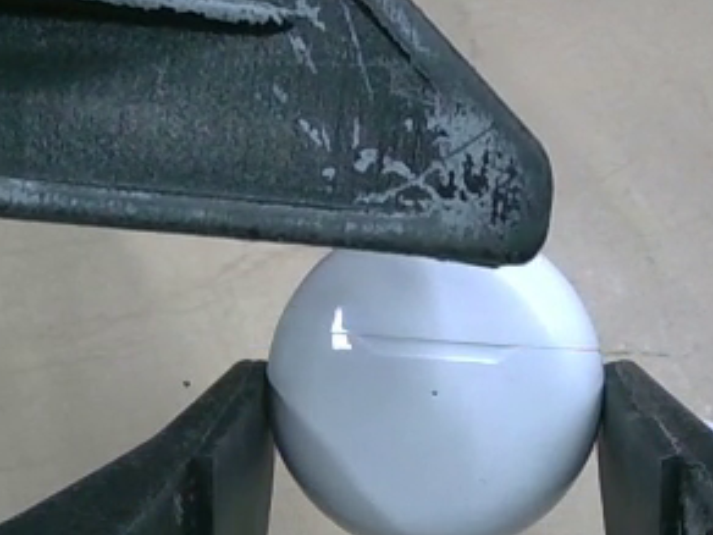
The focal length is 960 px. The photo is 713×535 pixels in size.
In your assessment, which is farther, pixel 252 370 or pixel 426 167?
pixel 252 370

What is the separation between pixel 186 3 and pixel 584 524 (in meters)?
0.207

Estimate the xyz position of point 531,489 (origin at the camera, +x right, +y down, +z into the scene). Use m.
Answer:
(0.024, 0.031, 0.131)

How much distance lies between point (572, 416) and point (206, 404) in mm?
49

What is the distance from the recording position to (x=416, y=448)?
13.1cm

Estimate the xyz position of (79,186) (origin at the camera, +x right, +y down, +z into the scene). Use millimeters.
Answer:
(-29, -8, 104)

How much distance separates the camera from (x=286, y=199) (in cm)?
10.5

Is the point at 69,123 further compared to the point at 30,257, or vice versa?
the point at 30,257

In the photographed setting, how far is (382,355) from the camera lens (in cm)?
13.2

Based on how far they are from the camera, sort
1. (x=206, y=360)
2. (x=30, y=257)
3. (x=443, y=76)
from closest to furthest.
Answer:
(x=443, y=76) < (x=206, y=360) < (x=30, y=257)

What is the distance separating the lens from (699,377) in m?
0.280

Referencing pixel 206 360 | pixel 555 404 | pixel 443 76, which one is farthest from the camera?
pixel 206 360

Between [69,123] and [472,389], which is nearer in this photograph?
[69,123]

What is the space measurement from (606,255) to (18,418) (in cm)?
19.1

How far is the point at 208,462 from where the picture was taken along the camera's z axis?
0.104 metres

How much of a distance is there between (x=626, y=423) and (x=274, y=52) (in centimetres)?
6.3

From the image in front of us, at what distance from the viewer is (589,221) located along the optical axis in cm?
31.1

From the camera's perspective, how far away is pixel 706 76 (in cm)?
33.3

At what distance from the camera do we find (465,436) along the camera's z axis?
0.428 ft

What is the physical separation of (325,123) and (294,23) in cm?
1.1

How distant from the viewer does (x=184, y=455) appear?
0.104m

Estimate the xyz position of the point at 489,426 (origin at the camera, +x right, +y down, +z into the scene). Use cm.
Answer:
(1.8, 2.2, 13.0)

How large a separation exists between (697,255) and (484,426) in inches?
7.65
